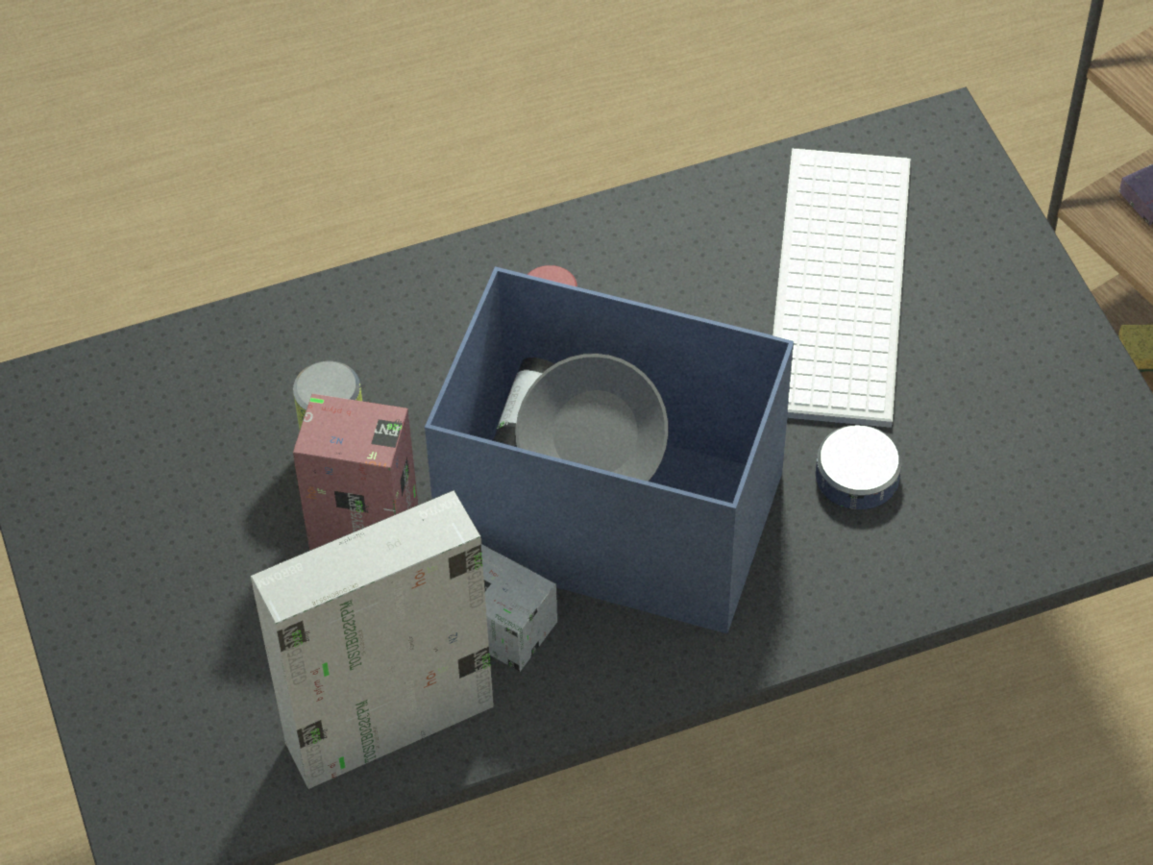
[INFO] the box @ [353, 466] camera distance: 2.51 m
[INFO] the plate @ [596, 416] depth value: 2.57 m
[INFO] range the spot at pixel [88, 768] to the box @ [353, 466]: 0.38 m
